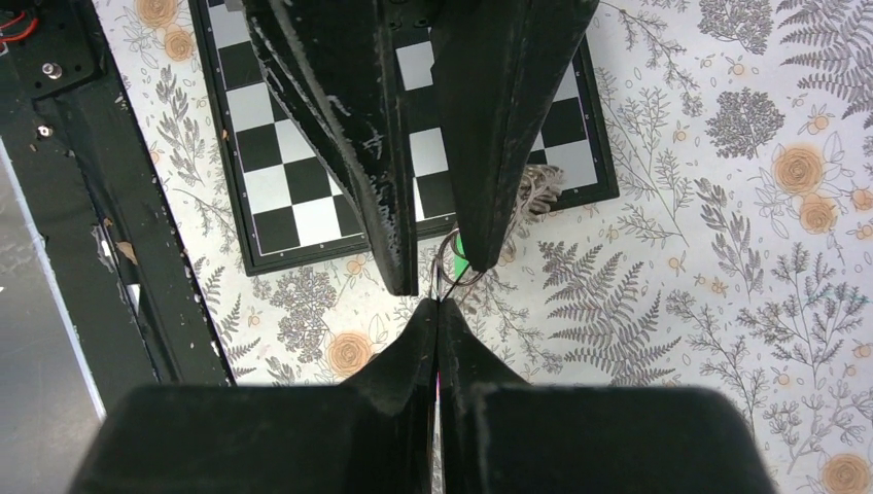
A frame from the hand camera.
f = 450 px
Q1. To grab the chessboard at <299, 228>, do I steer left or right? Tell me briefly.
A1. To grasp the chessboard at <299, 228>, the jaws have to slide left.

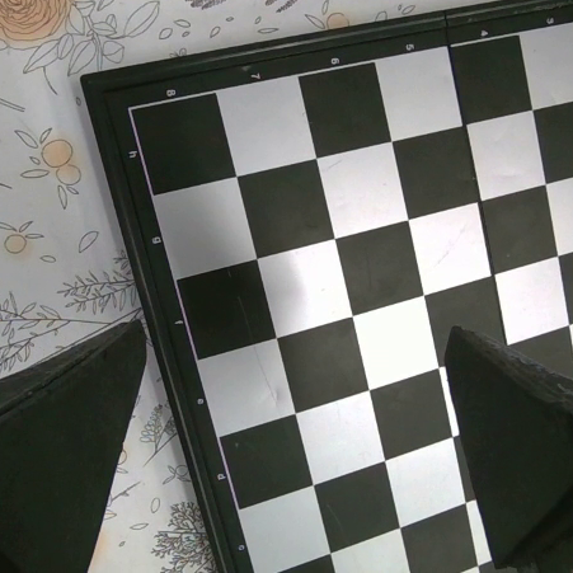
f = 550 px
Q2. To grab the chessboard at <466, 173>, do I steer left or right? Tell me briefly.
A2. To grasp the chessboard at <466, 173>, the jaws have to slide right.

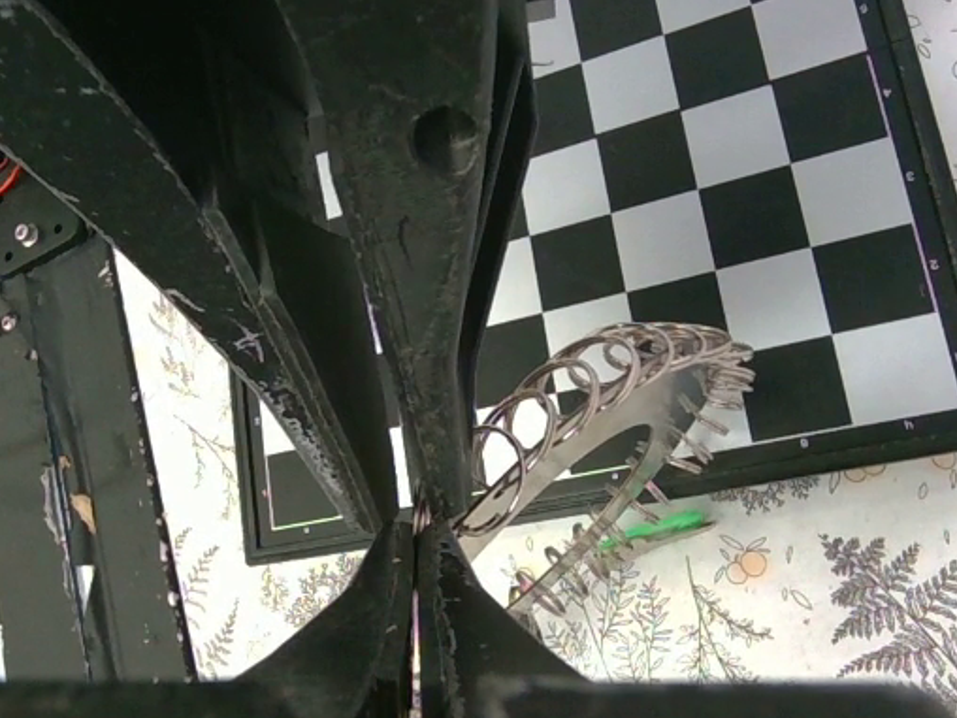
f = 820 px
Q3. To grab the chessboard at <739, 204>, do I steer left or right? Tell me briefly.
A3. To grasp the chessboard at <739, 204>, the jaws have to slide right.

